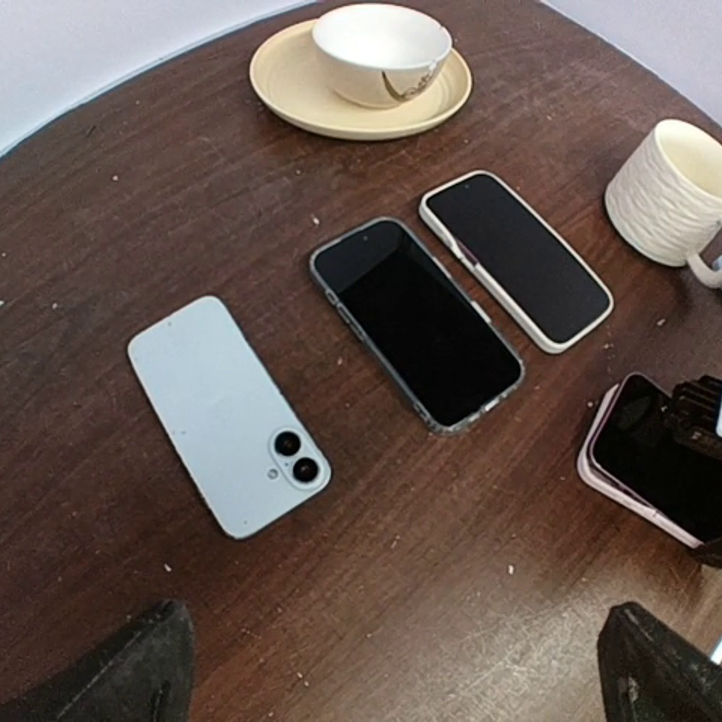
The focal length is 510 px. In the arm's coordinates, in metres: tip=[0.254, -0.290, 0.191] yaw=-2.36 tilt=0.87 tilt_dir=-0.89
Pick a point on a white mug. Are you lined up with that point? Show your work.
White mug: at (677, 191)
Where the gripper would land if it went straight down: (360, 614)
Gap right in the image ≈ 0.217 m
Gap up in the image ≈ 0.266 m
Image right, in the arm's axes = (cos(yaw), sin(yaw)) = (cos(-2.36), sin(-2.36)) = (-0.710, -0.704)
Image up, in the arm's axes = (-sin(yaw), cos(yaw)) = (0.704, -0.710)
Move = gap right × image right + gap up × image up = 0.217 × (-0.710, -0.704) + 0.266 × (0.704, -0.710) = (0.033, -0.342) m
Goal = tip + move = (0.254, -0.290) + (0.033, -0.342) = (0.287, -0.632) m
Distance to move = √(0.033² + (-0.342)²) = 0.344 m
Lined up (within 0.02 m)? 0.344 ≥ 0.02, so no
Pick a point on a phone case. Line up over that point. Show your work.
Phone case: at (220, 406)
Where the gripper would land if it went straight down: (360, 614)
Gap right in the image ≈ -0.085 m
Gap up in the image ≈ 0.111 m
Image right, in the arm's axes = (cos(yaw), sin(yaw)) = (cos(-2.36), sin(-2.36)) = (-0.710, -0.704)
Image up, in the arm's axes = (-sin(yaw), cos(yaw)) = (0.704, -0.710)
Move = gap right × image right + gap up × image up = -0.085 × (-0.710, -0.704) + 0.111 × (0.704, -0.710) = (0.138, -0.019) m
Goal = tip + move = (0.254, -0.290) + (0.138, -0.019) = (0.392, -0.309) m
Distance to move = √(0.138² + (-0.019)²) = 0.139 m
Lined up before moving (within 0.02 m)? 0.139 ≥ 0.02, so no
